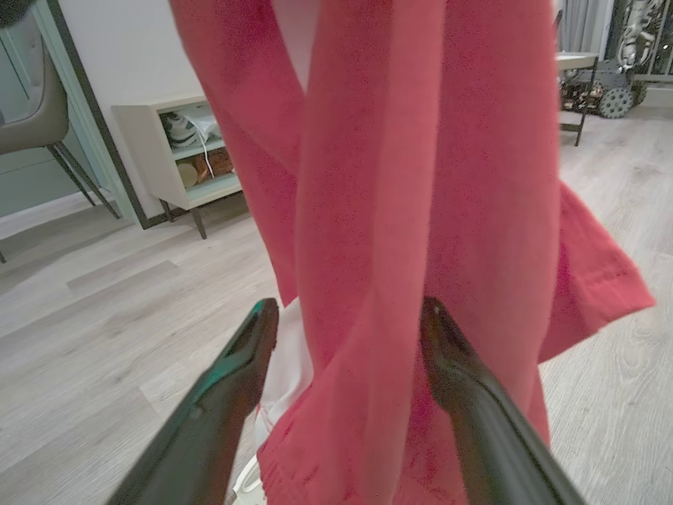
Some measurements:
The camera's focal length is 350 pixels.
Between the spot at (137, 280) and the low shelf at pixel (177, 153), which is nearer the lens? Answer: The spot at (137, 280).
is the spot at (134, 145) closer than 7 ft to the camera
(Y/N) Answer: Y.
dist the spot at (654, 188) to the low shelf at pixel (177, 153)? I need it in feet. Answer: About 6.3 ft.
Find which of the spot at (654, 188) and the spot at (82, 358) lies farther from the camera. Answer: The spot at (654, 188).
